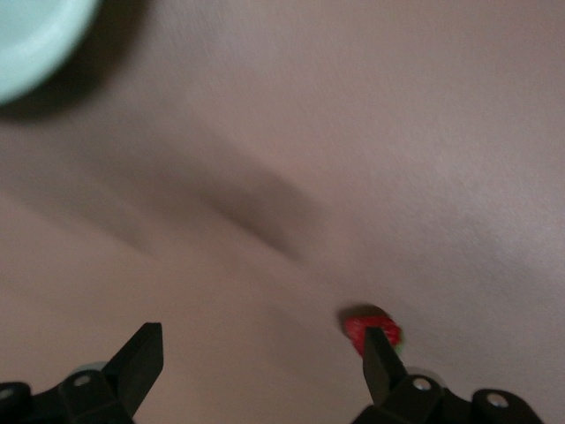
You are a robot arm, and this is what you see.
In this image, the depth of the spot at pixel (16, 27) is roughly 178 millimetres.
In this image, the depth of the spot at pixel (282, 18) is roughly 177 millimetres.
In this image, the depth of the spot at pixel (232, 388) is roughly 252 millimetres.
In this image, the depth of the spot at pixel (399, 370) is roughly 115 millimetres.
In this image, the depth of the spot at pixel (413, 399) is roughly 98 millimetres.
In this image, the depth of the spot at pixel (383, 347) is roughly 128 millimetres.
